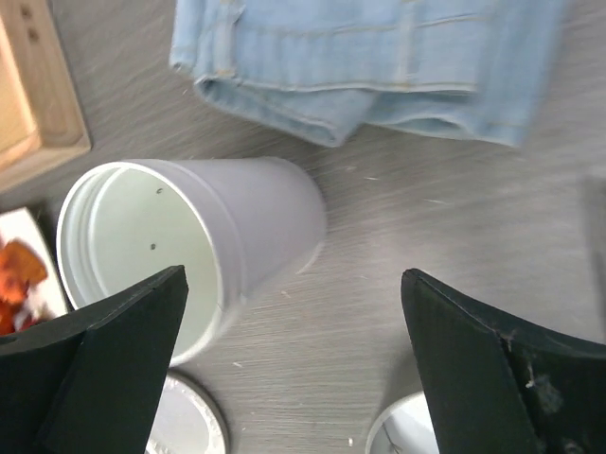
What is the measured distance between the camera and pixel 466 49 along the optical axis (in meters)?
0.22

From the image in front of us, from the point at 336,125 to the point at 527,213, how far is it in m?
0.14

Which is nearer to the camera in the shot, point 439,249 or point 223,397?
point 439,249

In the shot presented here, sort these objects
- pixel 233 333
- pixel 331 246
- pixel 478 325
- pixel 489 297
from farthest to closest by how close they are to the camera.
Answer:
pixel 233 333, pixel 331 246, pixel 489 297, pixel 478 325

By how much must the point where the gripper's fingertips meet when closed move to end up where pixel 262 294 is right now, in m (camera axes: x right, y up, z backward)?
(-0.018, -0.019, -0.064)

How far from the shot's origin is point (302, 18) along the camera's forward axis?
0.834ft

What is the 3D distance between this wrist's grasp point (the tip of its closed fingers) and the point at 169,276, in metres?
0.05

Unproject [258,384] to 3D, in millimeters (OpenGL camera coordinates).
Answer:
(-37, -147, -356)

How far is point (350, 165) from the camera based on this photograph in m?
0.29

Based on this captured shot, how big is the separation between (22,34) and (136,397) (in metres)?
0.39

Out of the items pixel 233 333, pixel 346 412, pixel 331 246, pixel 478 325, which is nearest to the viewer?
pixel 478 325

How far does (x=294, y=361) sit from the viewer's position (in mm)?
336

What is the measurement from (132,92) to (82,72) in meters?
0.07

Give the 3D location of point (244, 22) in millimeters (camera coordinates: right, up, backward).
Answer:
(-37, 144, -254)

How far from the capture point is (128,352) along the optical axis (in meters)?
0.10

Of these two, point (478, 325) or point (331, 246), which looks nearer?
point (478, 325)

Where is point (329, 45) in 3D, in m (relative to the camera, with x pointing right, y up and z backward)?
(0.021, 0.126, -0.251)

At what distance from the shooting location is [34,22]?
0.35m

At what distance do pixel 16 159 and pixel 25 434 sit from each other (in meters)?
0.38

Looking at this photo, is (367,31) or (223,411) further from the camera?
(223,411)

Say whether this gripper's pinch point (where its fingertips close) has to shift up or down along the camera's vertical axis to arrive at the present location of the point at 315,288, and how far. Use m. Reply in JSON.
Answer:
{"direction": "down", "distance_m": 0.031}

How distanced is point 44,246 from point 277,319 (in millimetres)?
283

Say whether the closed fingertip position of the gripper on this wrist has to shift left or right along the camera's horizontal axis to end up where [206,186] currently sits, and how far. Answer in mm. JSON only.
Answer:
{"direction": "left", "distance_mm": 41}

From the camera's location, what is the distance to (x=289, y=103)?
0.877 feet

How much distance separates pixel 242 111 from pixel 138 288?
197mm

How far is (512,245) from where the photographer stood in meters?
0.25

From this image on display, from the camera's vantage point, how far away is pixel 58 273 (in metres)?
0.42
